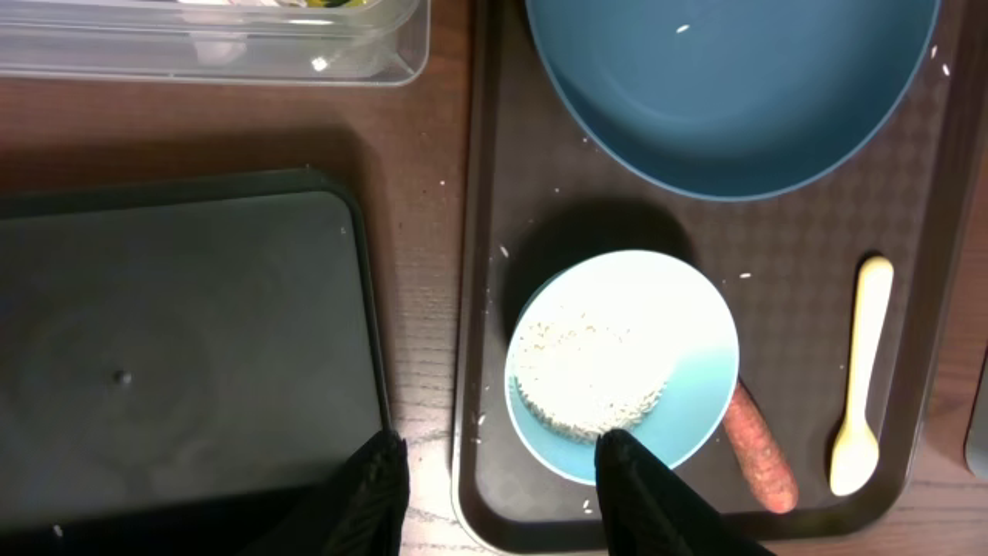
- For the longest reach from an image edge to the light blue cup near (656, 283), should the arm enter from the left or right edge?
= left
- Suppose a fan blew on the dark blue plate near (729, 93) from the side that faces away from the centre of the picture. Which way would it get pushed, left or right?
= left
